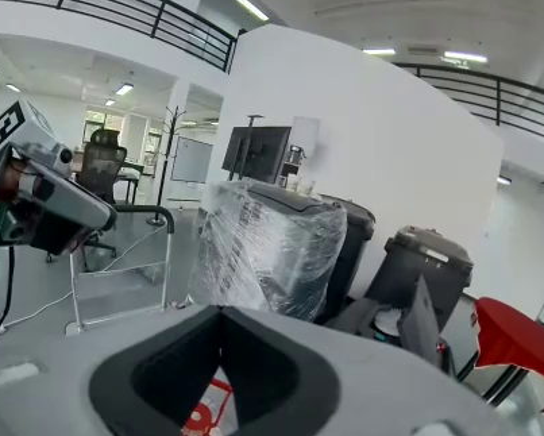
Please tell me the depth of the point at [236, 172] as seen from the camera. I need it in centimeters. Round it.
270 centimeters

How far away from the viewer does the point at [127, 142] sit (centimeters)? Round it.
607 centimeters

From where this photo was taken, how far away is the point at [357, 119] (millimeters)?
2091 millimeters

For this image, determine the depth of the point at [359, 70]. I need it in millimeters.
1999 millimeters

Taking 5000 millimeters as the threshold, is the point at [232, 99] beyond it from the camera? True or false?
false

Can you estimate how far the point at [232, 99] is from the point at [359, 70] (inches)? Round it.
85 inches

